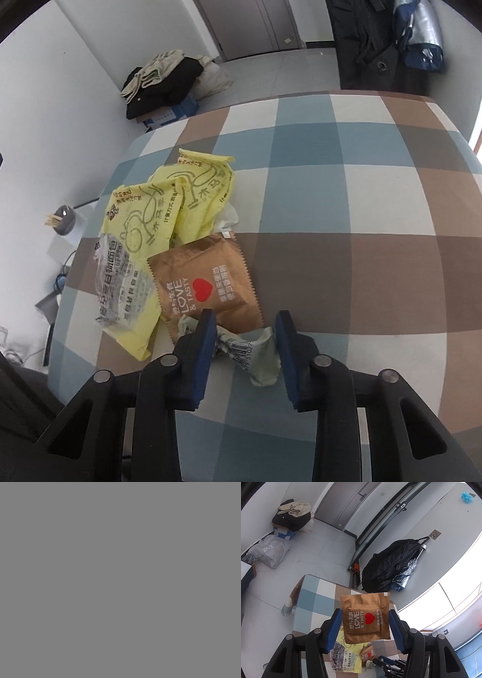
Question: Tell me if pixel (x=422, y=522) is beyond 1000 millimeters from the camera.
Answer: No

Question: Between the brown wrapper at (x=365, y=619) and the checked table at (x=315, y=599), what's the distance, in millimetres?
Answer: 212

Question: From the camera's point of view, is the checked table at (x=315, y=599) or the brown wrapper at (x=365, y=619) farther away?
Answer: checked table

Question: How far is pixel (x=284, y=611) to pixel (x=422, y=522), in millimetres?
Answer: 1117

